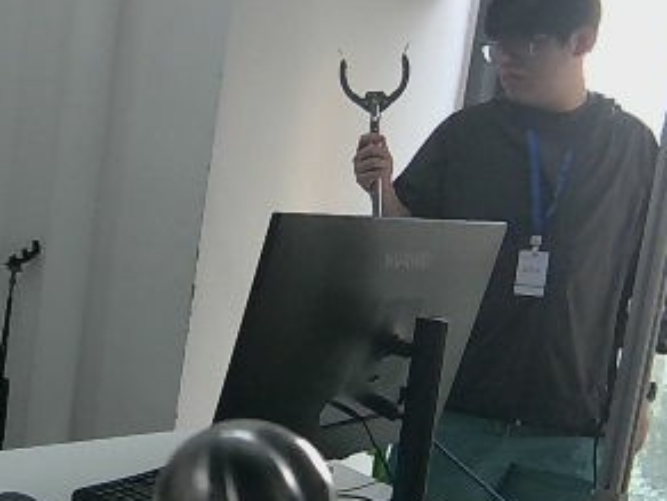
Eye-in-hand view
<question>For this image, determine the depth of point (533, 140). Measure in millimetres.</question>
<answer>I'd say 2081 millimetres.</answer>
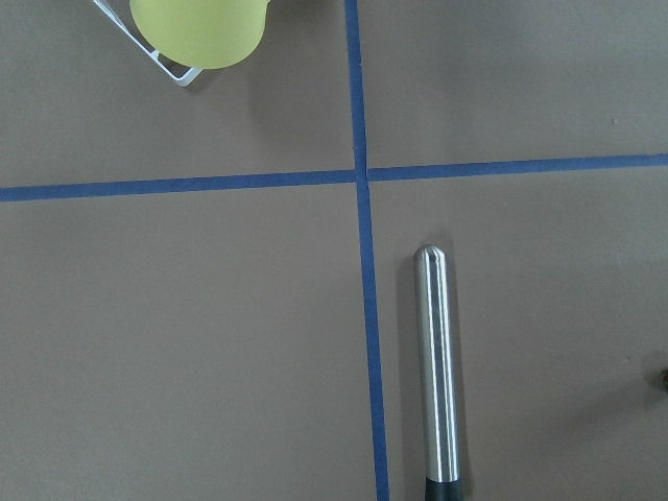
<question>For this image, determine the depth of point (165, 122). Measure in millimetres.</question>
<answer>I'd say 357 millimetres.</answer>
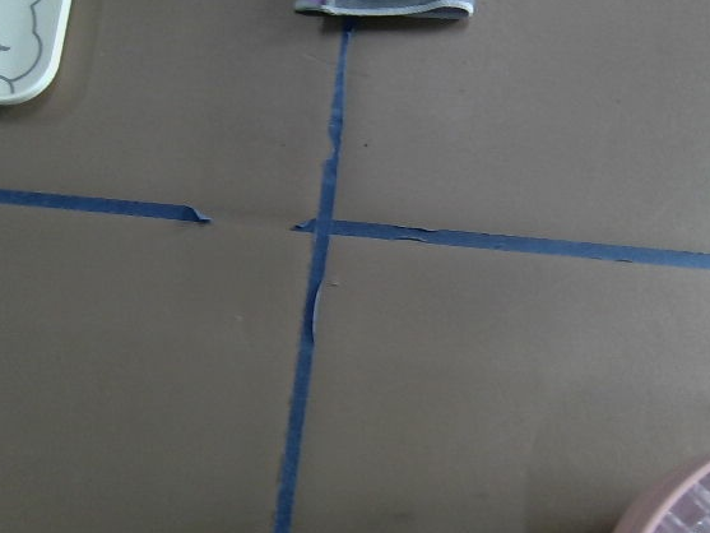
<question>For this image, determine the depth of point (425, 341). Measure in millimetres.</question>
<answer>I'd say 365 millimetres.</answer>
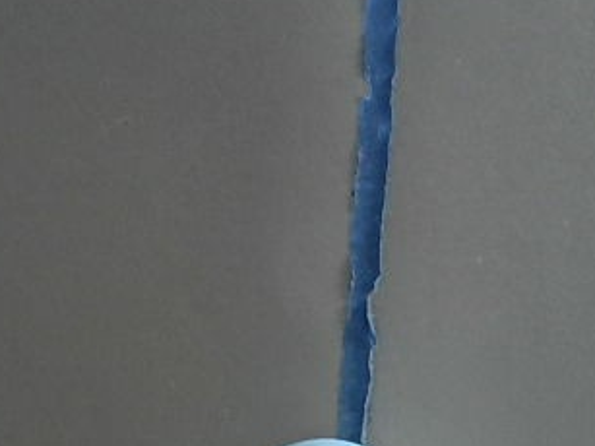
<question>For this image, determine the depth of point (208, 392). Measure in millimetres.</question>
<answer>I'd say 249 millimetres.</answer>
